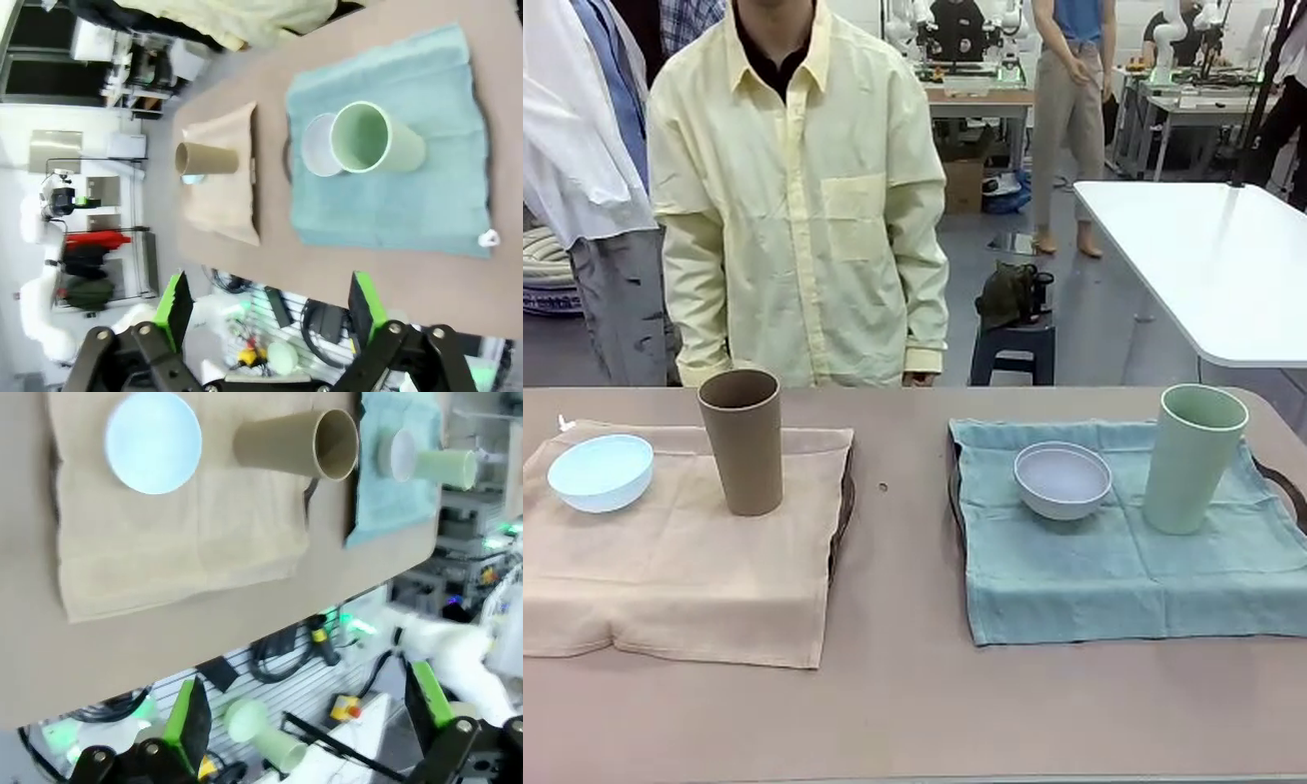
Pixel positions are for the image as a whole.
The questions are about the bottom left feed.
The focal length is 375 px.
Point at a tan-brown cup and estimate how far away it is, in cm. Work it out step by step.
Location: (296, 446)
Endpoints: (295, 414), (295, 473)
Apparent size = 473 - 414 = 59 px
Physical size ~ 7.1 cm
Distance from the camera = focal length * physical size / apparent size = 375 * 7.1 / 59 = 45.1 cm
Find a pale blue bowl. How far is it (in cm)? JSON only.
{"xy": [155, 441], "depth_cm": 38.7}
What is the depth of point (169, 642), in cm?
50.9
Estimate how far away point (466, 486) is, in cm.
82.1
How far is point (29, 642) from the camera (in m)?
0.357
